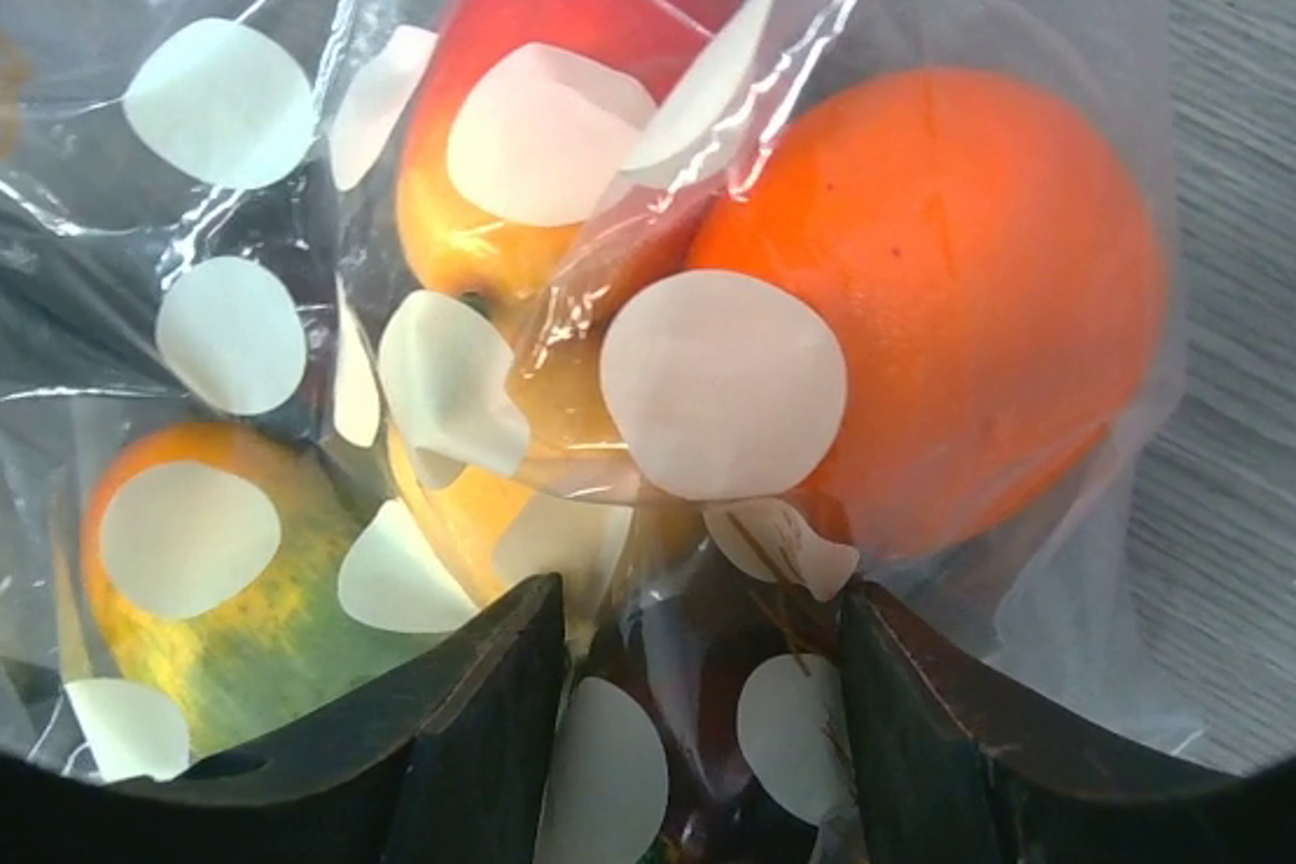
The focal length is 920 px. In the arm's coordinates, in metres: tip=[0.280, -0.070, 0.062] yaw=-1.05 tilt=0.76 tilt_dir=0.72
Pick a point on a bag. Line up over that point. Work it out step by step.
Bag: pixel (706, 274)
Spot straight below the gripper: (698, 599)
Error right in the picture ≈ 0.007 m
Error up in the picture ≈ 0.049 m
Picture right, in the arm's axes = (cos(yaw), sin(yaw)) = (cos(-1.05), sin(-1.05)) = (0.498, -0.867)
Picture up, in the arm's axes = (-sin(yaw), cos(yaw)) = (0.867, 0.498)
Move = error right × picture right + error up × picture up = 0.007 × (0.498, -0.867) + 0.049 × (0.867, 0.498) = (0.046, 0.018) m
New position = tip + move = (0.280, -0.070) + (0.046, 0.018) = (0.326, -0.052) m
Distance to move = √(0.046² + 0.018²) = 0.049 m
Already lined up (within 0.02 m)? 0.049 ≥ 0.02, so no
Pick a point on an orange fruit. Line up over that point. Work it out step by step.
Orange fruit: pixel (944, 211)
Spot straight below the gripper: (698, 599)
Error right in the picture ≈ 0.036 m
Error up in the picture ≈ 0.057 m
Picture right, in the arm's axes = (cos(yaw), sin(yaw)) = (cos(-1.05), sin(-1.05)) = (0.498, -0.867)
Picture up, in the arm's axes = (-sin(yaw), cos(yaw)) = (0.867, 0.498)
Move = error right × picture right + error up × picture up = 0.036 × (0.498, -0.867) + 0.057 × (0.867, 0.498) = (0.067, -0.003) m
New position = tip + move = (0.280, -0.070) + (0.067, -0.003) = (0.347, -0.073) m
Distance to move = √(0.067² + (-0.003)²) = 0.067 m
Already lined up (within 0.02 m)? 0.067 ≥ 0.02, so no
